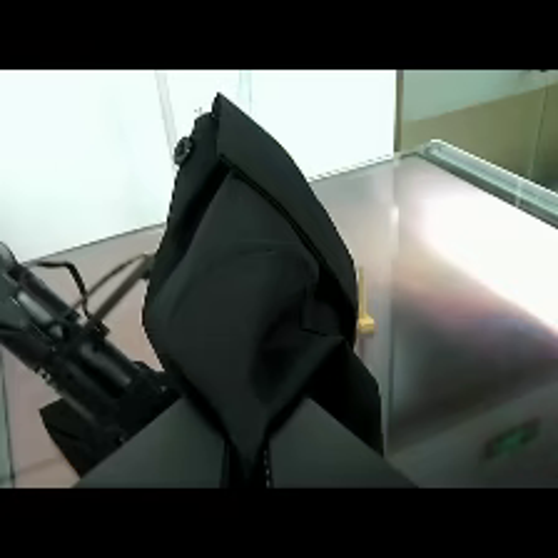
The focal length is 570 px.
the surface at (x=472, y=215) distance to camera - 958 millimeters
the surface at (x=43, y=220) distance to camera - 1054 millimeters
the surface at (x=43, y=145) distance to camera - 994 millimeters
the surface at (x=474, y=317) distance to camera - 727 millimeters
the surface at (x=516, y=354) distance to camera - 659 millimeters
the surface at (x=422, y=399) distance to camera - 620 millimeters
